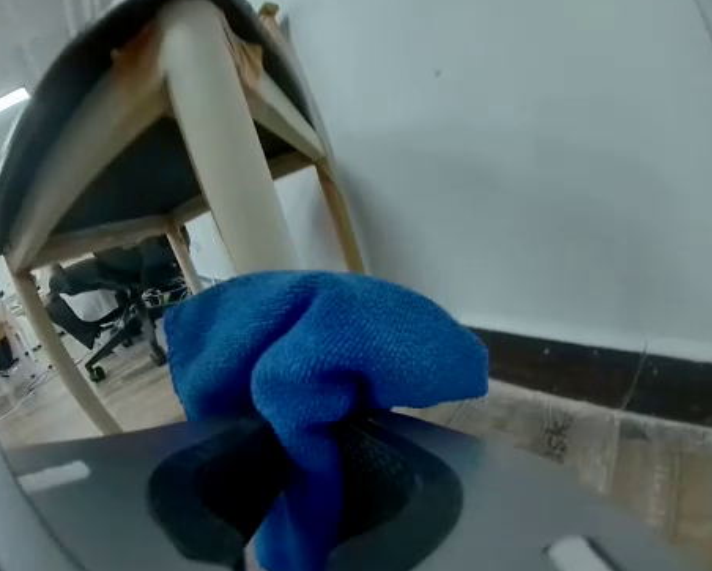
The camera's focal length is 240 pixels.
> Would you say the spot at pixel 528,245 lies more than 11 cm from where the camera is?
Yes.
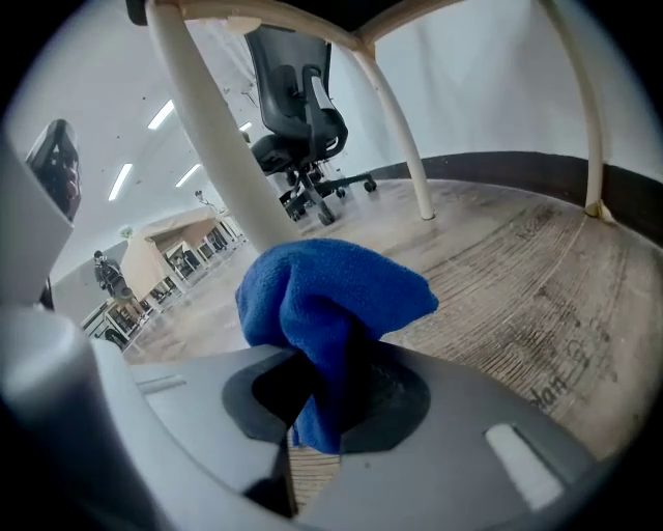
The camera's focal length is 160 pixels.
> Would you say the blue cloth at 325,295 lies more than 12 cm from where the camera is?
No.
